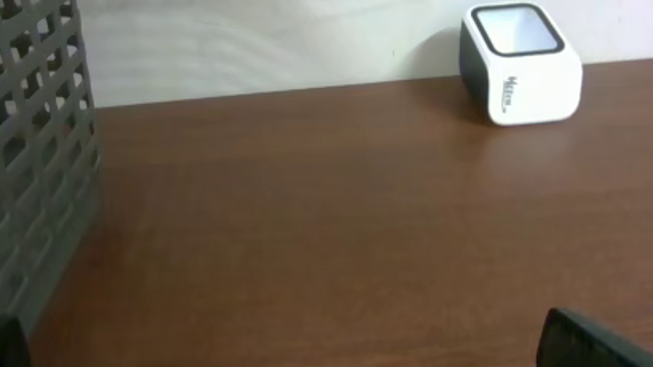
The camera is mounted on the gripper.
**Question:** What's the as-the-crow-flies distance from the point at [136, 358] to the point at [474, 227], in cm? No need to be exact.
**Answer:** around 25cm

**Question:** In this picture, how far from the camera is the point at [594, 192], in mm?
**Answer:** around 426mm

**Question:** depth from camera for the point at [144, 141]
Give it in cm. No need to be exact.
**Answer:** around 53cm

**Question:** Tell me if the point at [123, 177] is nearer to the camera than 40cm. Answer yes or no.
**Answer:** no

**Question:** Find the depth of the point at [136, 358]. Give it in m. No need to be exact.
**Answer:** around 0.30m

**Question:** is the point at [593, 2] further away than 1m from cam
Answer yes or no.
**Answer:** no

